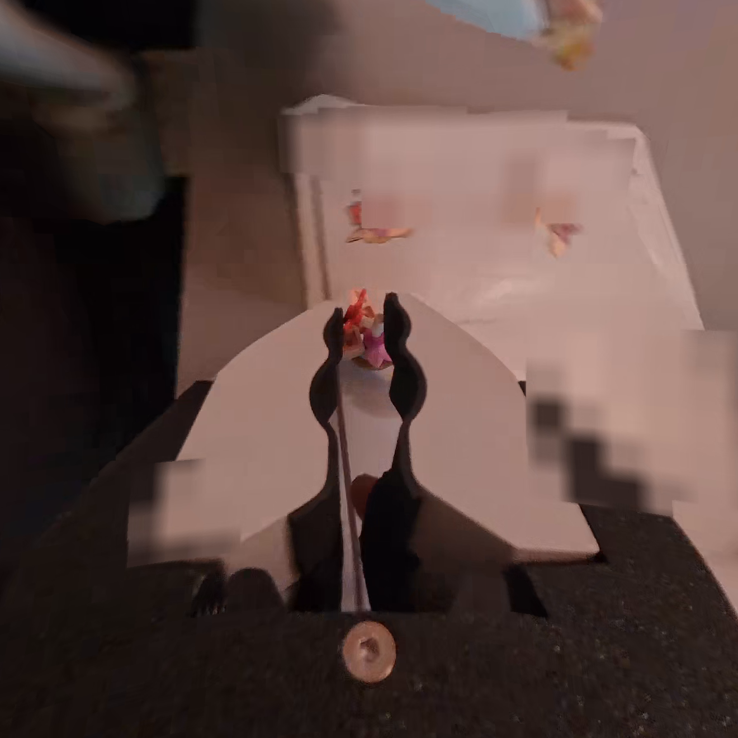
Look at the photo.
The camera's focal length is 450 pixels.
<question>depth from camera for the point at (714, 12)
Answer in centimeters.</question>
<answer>25.8 cm.</answer>
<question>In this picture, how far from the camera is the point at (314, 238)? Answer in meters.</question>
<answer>0.173 m.</answer>
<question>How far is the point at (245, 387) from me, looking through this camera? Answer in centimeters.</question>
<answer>9.3 cm.</answer>
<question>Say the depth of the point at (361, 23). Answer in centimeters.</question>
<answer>20.2 cm.</answer>
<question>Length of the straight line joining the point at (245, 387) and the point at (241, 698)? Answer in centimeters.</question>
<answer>5.5 cm.</answer>
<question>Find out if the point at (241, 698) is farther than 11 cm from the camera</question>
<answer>No.</answer>
